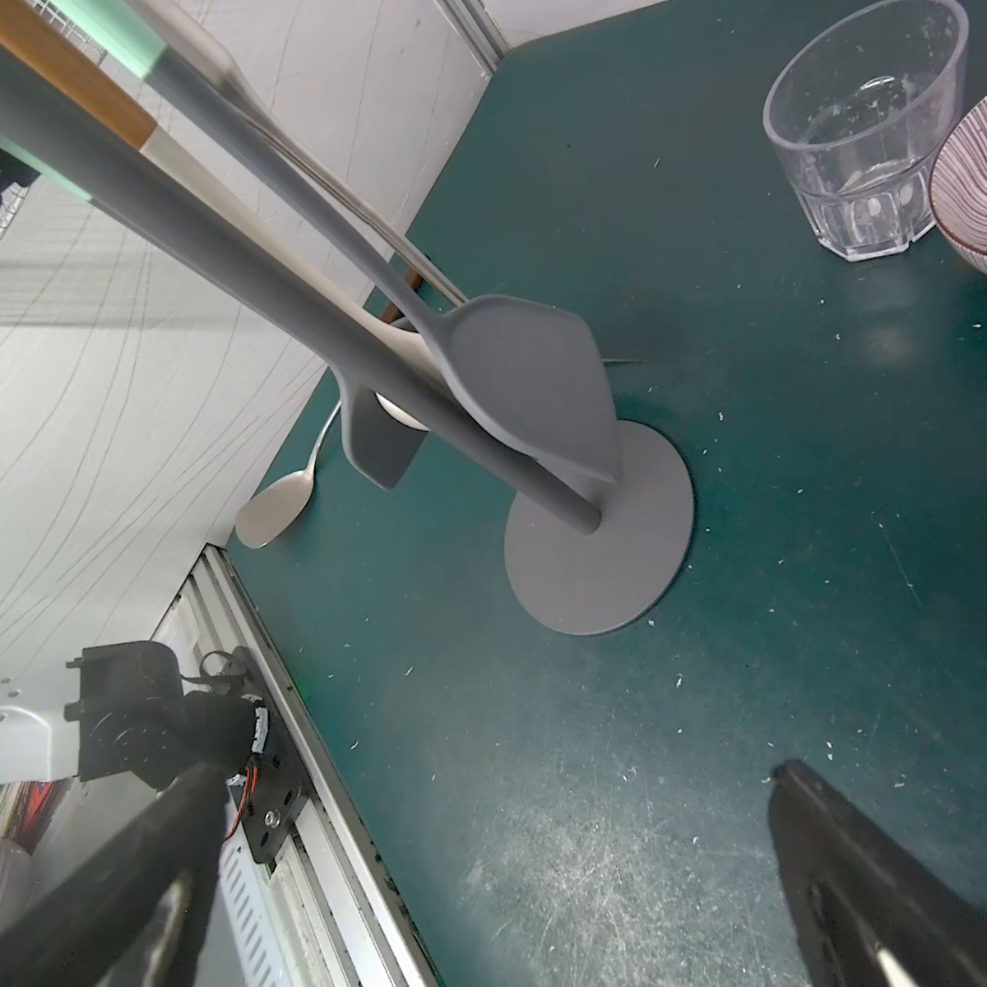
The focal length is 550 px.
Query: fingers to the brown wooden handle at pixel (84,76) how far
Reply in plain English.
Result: Right now, the brown wooden handle at pixel (84,76) is 215 mm from the gripper tips.
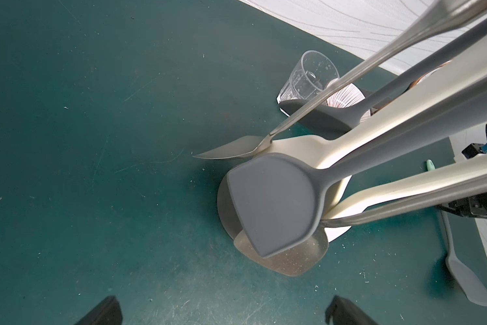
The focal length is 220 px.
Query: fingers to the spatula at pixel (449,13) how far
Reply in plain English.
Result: Right now, the spatula at pixel (449,13) is 170 mm from the gripper tips.
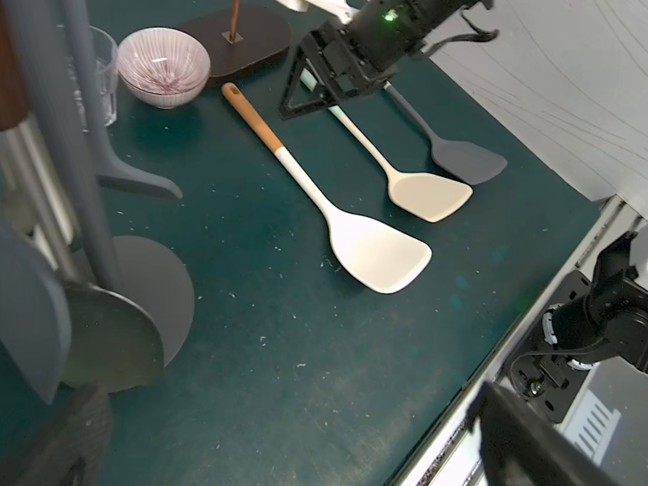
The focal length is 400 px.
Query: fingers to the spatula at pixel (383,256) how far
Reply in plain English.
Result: Right now, the spatula at pixel (383,256) is 360 mm from the gripper tips.
